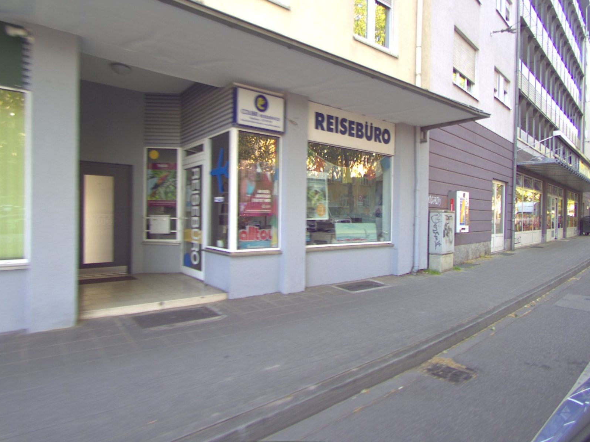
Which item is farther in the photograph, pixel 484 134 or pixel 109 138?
pixel 484 134

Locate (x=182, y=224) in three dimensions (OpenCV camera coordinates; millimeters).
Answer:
(-2233, 67, 7185)

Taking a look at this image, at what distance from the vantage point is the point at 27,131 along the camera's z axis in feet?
12.8

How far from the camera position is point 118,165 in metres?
6.87

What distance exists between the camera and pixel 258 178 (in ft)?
19.1

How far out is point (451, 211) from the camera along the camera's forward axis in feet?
28.3

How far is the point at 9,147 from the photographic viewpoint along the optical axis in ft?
14.0

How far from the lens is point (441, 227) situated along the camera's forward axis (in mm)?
8415

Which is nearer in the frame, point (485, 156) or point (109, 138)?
point (109, 138)

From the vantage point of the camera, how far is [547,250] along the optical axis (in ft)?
45.1

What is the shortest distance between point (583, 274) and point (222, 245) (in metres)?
9.43

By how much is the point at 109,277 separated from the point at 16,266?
2693 millimetres

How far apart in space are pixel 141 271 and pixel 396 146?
5.76 metres

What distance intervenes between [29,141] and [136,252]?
3.46 meters

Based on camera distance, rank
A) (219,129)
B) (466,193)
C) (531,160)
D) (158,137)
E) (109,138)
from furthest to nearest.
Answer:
1. (531,160)
2. (466,193)
3. (158,137)
4. (109,138)
5. (219,129)

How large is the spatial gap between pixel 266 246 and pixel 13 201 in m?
3.36

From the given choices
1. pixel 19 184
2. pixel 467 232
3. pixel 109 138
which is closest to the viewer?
pixel 19 184

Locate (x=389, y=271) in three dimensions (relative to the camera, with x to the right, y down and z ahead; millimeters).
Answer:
(1984, 1030, 7805)

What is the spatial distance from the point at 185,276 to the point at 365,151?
14.0 feet

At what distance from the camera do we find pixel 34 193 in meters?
3.82

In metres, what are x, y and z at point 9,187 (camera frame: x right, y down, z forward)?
(-3.39, -0.38, 4.25)

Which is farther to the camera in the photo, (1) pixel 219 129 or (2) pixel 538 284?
(2) pixel 538 284

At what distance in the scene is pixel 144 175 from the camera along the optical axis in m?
7.13
